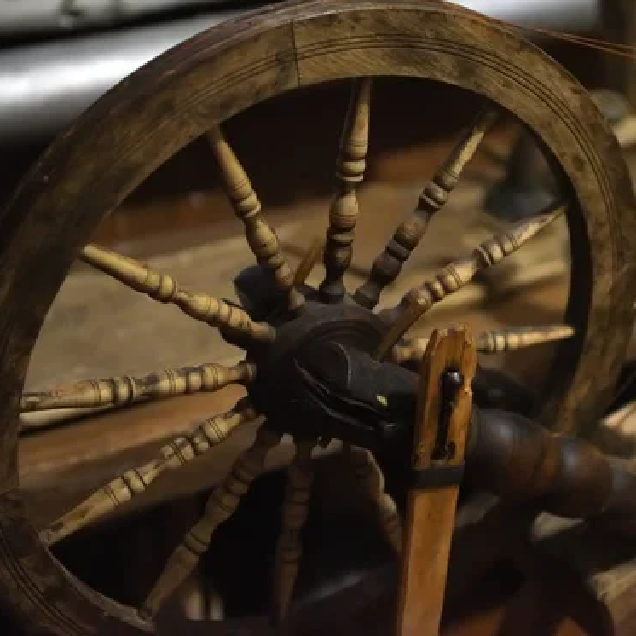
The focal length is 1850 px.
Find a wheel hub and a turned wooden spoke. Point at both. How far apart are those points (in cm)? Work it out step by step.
Wheel hub: pixel (307, 353), depth ≈ 112.9 cm
Turned wooden spoke: pixel (138, 387), depth ≈ 110.5 cm
Offset across the image ≈ 10.1 cm
Depth offset = 112.9 - 110.5 = 2.4 cm
Distance = √(offset across the image² + depth offset²) = √(10.1² + 2.4²) = 10.4 cm
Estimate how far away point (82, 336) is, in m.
1.571
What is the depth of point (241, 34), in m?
1.046
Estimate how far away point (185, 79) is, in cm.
103.8
